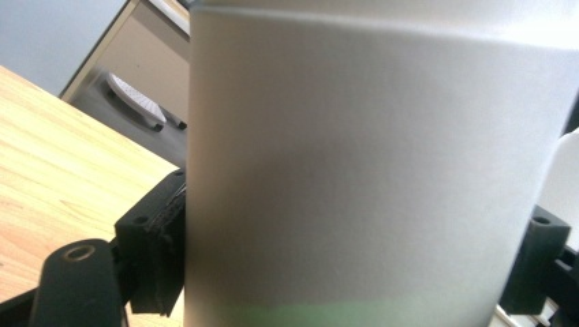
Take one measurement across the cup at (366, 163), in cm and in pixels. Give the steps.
Physical size ≈ 7.3 cm
Edges: (187, 163), (549, 163)
Size in the image = 549 - 187 = 362 px
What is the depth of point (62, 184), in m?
0.29
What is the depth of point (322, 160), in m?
0.05
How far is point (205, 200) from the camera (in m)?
0.06
